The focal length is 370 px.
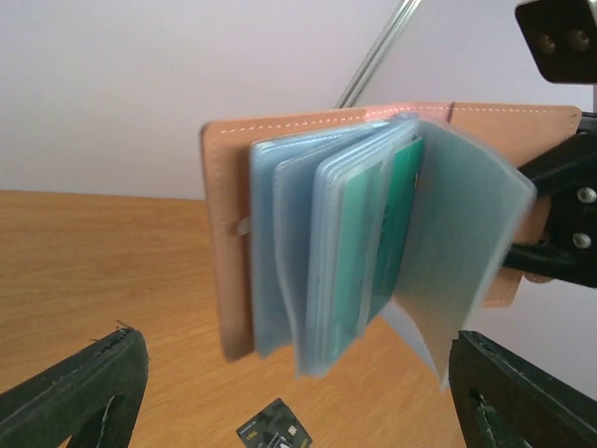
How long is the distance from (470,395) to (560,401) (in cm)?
2.5

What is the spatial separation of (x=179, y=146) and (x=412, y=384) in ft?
2.007

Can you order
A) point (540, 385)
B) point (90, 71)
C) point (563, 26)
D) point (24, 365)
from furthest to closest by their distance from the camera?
point (90, 71) > point (24, 365) > point (563, 26) > point (540, 385)

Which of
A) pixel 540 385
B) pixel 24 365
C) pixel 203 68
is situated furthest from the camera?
pixel 203 68

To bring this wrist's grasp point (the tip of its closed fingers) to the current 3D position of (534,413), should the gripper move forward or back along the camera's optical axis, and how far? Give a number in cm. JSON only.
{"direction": "back", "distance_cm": 3.4}

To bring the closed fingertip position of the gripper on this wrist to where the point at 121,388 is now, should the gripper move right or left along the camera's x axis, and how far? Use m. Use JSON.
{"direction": "left", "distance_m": 0.040}

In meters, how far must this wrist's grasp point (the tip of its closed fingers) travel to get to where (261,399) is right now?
0.417

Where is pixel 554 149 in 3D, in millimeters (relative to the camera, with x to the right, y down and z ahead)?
(110, -30, 153)

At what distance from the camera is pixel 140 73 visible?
543 mm

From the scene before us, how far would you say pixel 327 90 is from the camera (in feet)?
2.742

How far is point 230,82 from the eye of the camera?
2.164 feet

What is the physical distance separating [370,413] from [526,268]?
465 millimetres

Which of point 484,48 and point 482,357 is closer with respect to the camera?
point 482,357

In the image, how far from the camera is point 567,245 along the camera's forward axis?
0.160 m

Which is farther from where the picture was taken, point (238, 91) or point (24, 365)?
point (238, 91)

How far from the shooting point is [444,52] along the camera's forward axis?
0.766 metres

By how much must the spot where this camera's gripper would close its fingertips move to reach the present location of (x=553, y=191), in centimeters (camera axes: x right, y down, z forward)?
(10.4, -4.6, 5.2)

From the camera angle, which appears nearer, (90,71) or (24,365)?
(24,365)

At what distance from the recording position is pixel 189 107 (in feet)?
2.098

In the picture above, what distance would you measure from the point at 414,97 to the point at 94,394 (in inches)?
33.48

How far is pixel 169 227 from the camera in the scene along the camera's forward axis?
2.157 feet

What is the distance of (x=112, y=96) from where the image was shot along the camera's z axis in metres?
0.539

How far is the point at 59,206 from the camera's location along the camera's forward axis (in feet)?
1.809

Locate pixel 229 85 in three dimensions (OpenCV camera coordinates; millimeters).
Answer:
(-121, -247, 661)

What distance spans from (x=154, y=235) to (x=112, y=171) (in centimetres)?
13.2

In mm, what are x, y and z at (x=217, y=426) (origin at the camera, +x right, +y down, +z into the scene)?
(-86, 227, 402)

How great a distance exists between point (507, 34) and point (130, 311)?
818 mm
